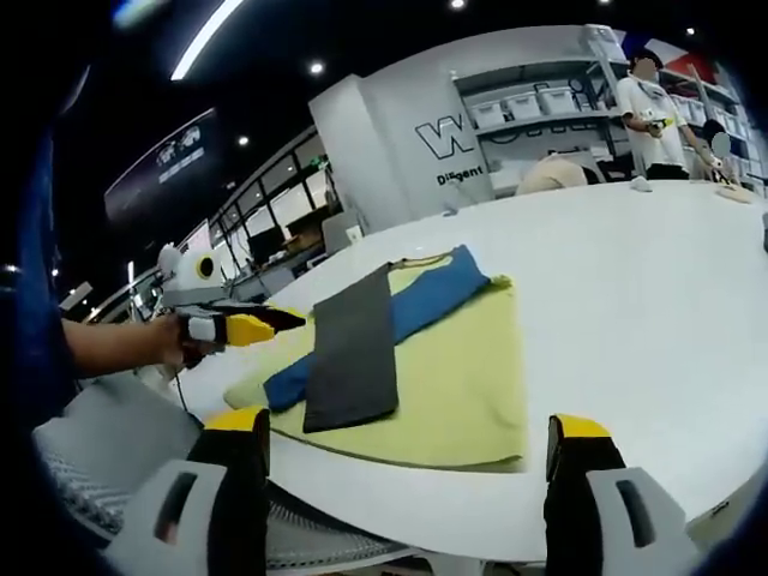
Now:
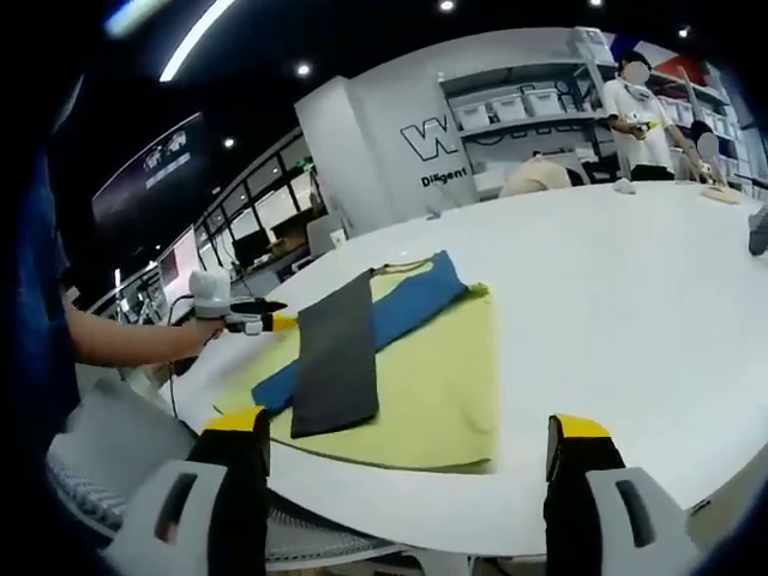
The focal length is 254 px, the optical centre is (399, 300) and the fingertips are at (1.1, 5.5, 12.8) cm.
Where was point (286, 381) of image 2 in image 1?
[299, 374]
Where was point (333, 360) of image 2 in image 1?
[348, 353]
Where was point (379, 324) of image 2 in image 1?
[398, 317]
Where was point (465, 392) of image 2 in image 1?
[489, 386]
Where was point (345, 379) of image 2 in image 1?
[361, 373]
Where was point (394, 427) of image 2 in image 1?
[414, 422]
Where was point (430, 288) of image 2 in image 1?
[450, 281]
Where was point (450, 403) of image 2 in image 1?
[474, 397]
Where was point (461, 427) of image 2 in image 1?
[487, 422]
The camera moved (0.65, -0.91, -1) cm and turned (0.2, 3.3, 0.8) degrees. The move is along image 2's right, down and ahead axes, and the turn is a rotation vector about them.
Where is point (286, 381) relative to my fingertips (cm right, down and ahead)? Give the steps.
Match in image 1: (299, 374)
Lens distortion: too large to triangulate
Depth by eye ≈ 28.8 cm
Right of the camera ≈ -14.3 cm
Down from the camera ≈ 10.2 cm
From the fingertips = (right, down, depth) - fingertips = (-14.3, 10.2, 28.8) - (1.1, 5.5, 12.8) = (-15.4, 4.7, 16.0) cm
Between the fingers? no
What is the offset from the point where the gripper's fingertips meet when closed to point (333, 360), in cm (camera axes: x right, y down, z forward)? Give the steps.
Match in image 1: (348, 353)
Lens distortion: small
With the camera's turn undone = (348, 353) rotated by (-0.2, -3.3, -0.8) degrees = (333, 355)
Shift in y = 355 - 360 = -5 px, too small to triangulate
Depth by eye ≈ 29.0 cm
Right of the camera ≈ -7.9 cm
Down from the camera ≈ 7.2 cm
From the fingertips = (right, down, depth) - fingertips = (-7.9, 7.2, 29.0) - (1.1, 5.5, 12.8) = (-9.0, 1.7, 16.2) cm
Between the fingers? no
